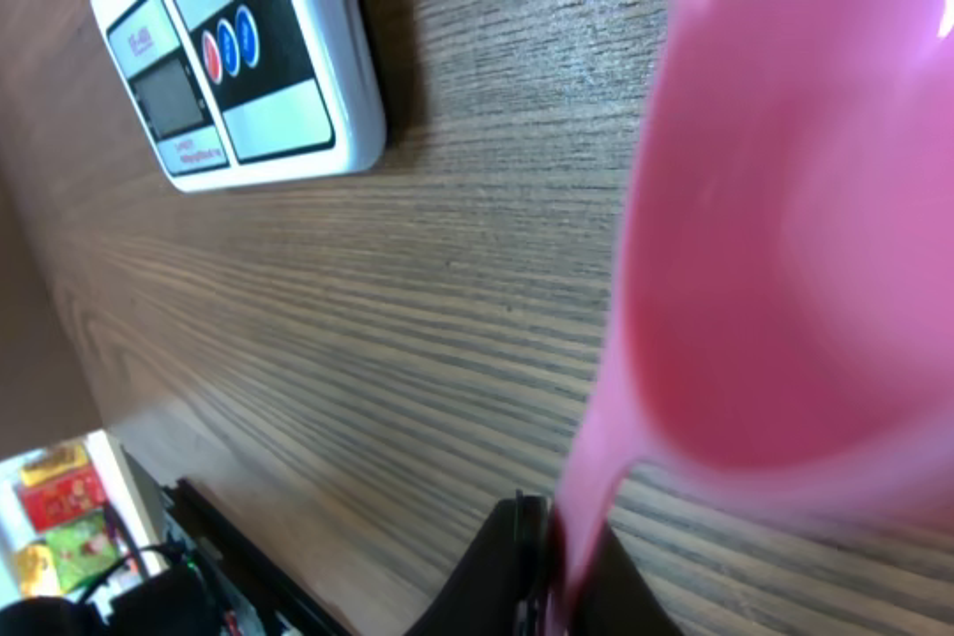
Query: Which side of the image is free of the pink scoop near (863, 354), left or right?
1. right
2. left
Result: 2
Query: If the gripper moved right, as seen from its wrist camera, would that carry it toward the pink scoop near (863, 354)?
1. yes
2. no
Result: 1
